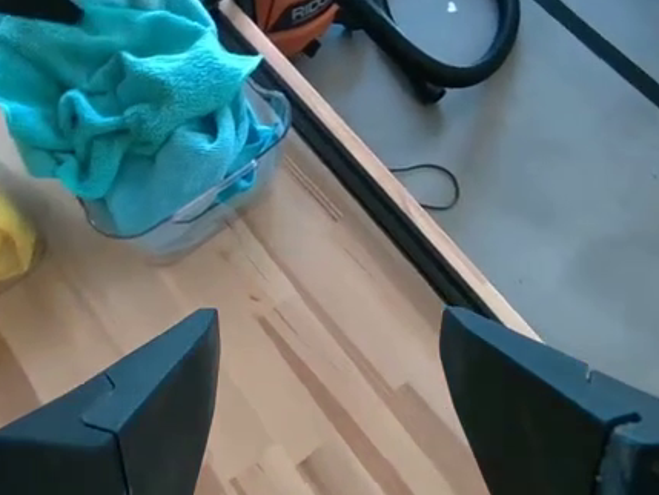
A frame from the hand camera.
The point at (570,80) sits 1.62 metres from the camera.
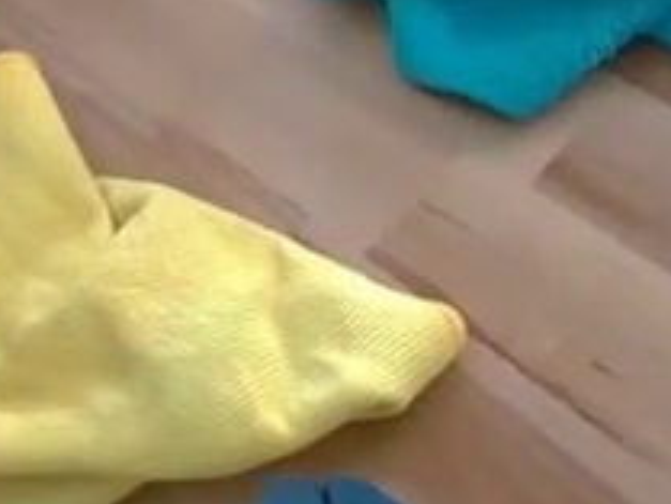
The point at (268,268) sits 0.29 metres from the camera.
